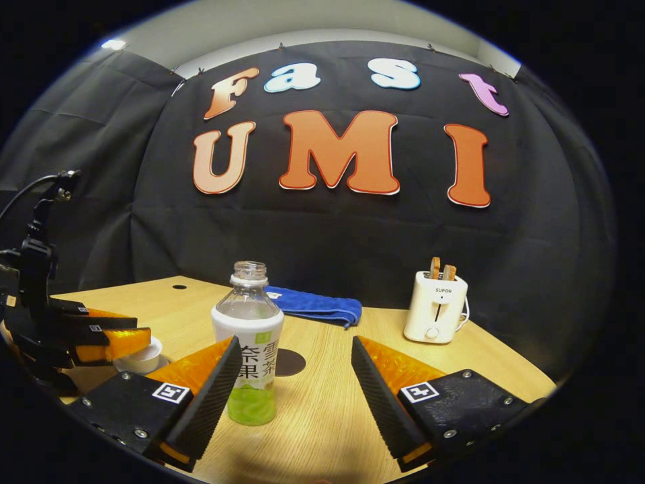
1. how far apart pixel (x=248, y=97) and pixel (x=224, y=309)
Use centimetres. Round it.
Best guess: 82 centimetres.
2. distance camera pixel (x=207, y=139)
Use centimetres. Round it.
I'd estimate 62 centimetres.
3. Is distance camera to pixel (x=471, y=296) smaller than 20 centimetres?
no
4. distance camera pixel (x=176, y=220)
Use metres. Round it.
The camera is 0.67 metres from pixel (x=176, y=220).
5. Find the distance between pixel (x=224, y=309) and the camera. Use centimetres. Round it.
That's 14 centimetres.
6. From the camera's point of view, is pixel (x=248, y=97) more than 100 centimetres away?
no
